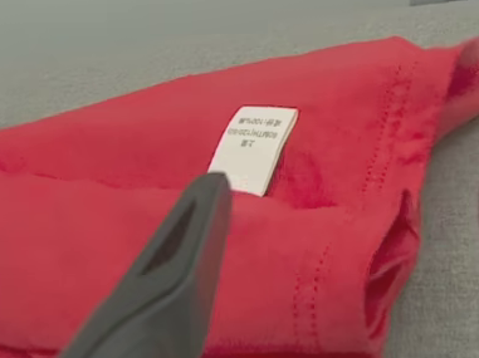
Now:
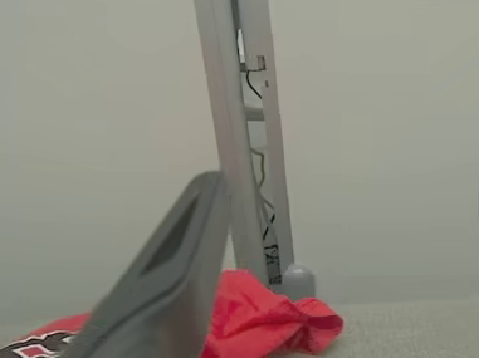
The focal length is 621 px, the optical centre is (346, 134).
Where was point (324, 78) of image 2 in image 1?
out of view
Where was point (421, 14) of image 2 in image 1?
out of view
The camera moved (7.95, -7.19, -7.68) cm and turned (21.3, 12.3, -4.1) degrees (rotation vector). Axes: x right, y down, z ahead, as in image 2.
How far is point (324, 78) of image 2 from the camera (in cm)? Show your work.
Same point in image 1: out of view, so can't triangulate
Estimated depth ≈ 67.8 cm
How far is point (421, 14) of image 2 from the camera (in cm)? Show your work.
Same point in image 1: out of view, so can't triangulate
Estimated depth ≈ 65.4 cm
